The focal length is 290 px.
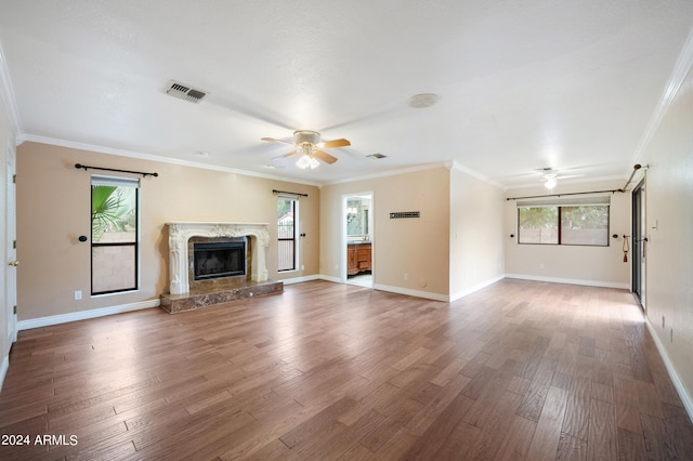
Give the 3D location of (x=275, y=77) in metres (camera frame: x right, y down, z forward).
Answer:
(-0.59, -1.27, 2.39)

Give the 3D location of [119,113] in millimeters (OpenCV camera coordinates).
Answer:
(-2453, -1270, 3125)

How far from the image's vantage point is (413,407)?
2154 mm

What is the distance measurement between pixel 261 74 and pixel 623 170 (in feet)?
24.2

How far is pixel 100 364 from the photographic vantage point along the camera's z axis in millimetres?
2840

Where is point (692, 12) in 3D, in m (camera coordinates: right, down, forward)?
(1.99, -1.25, 1.66)

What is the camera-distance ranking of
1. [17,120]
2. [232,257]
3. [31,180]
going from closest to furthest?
[17,120] < [31,180] < [232,257]

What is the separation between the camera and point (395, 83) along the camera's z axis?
2.48 metres

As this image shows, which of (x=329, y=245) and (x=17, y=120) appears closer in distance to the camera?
(x=17, y=120)

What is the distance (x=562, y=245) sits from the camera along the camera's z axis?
7328 mm

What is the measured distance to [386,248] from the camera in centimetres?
627

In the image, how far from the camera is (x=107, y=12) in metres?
1.68

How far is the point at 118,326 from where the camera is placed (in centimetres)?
396

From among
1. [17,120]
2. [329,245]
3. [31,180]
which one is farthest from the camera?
[329,245]

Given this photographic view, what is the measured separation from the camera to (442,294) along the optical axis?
17.6 feet

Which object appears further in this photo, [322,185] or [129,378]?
[322,185]

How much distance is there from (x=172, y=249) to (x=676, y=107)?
6.54 m

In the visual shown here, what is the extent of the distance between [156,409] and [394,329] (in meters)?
2.66

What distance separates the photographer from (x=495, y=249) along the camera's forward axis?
24.5 ft

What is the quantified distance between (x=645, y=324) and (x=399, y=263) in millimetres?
3737

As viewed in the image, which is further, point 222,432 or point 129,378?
point 129,378

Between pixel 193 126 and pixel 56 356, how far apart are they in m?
2.87

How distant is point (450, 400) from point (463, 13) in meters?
2.64
